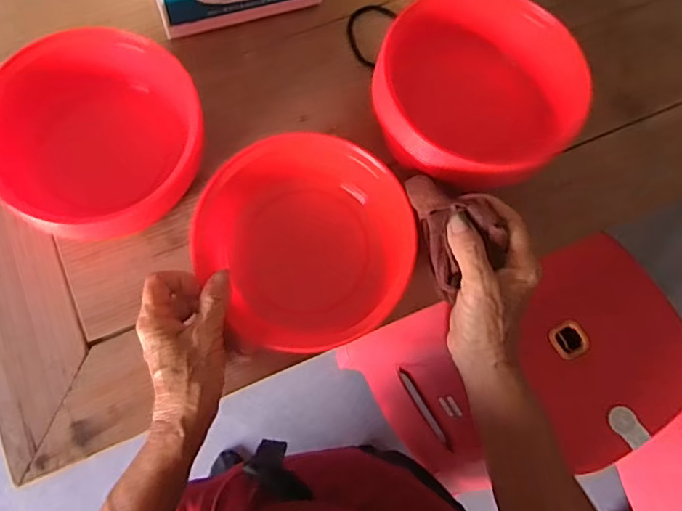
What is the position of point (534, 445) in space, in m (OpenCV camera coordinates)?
(0.131, 0.130, 0.397)

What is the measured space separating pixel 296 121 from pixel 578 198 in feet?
0.901

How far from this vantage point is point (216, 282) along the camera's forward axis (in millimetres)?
414

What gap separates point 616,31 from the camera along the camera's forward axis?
601 millimetres

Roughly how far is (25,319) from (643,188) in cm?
57.1

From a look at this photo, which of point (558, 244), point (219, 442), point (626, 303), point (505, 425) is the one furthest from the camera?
point (219, 442)

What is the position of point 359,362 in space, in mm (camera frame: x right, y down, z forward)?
(34, 212, 1120)

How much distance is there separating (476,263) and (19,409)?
0.367 m

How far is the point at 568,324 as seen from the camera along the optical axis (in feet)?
2.416

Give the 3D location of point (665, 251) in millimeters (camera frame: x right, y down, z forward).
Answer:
(839, -12, 1526)

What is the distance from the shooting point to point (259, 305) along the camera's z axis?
1.525 feet

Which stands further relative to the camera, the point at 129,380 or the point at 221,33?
the point at 221,33

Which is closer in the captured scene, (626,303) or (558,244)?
(558,244)

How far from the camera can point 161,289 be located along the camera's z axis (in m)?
0.404

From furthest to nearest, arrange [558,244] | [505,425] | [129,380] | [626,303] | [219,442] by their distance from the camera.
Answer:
[219,442], [626,303], [558,244], [129,380], [505,425]

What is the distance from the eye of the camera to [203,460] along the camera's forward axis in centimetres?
116.6

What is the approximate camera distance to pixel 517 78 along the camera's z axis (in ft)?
1.625

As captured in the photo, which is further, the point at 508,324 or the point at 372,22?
the point at 372,22

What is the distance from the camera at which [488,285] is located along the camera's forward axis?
0.394m

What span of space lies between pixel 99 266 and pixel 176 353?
0.143 m

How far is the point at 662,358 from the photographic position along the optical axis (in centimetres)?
71.1

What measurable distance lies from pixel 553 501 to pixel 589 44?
443 mm

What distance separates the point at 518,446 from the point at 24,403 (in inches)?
14.69
